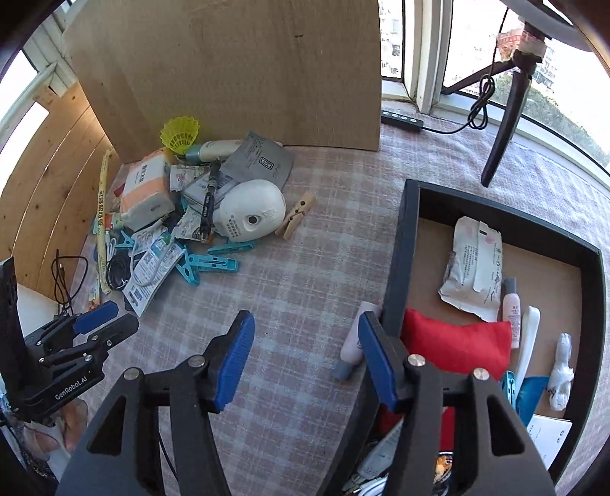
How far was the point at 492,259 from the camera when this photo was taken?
167 millimetres

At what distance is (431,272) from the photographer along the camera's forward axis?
194 mm

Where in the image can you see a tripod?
[511,116]

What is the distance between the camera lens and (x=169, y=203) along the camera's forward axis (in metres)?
0.258

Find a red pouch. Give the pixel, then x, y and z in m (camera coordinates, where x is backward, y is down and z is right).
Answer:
(454, 343), at (-0.133, 0.063, 0.105)

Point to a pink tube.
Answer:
(357, 343)

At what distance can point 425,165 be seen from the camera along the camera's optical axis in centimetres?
23.6

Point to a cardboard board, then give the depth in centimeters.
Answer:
(229,68), 19.7 centimeters

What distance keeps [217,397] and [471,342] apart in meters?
0.165

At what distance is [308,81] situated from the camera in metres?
0.198

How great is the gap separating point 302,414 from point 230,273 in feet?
0.509

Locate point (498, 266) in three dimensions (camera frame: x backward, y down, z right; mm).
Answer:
(-165, 11, 181)

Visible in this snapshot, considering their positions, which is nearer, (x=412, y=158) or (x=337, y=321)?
(x=337, y=321)

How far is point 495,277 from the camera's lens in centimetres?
16.3

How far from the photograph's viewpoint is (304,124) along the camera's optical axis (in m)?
0.249

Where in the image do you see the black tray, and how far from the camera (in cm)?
(404, 248), 16.3 cm

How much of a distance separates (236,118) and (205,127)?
5.8 cm

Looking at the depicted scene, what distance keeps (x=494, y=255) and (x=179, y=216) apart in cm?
35.5

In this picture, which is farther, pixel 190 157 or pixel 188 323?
pixel 190 157

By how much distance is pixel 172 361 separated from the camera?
0.211 metres

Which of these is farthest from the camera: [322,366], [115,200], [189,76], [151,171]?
[115,200]

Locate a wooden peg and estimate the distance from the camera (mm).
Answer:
[296, 221], 233 mm

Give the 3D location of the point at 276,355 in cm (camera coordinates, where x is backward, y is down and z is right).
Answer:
(-19.7, 9.0, -2.6)
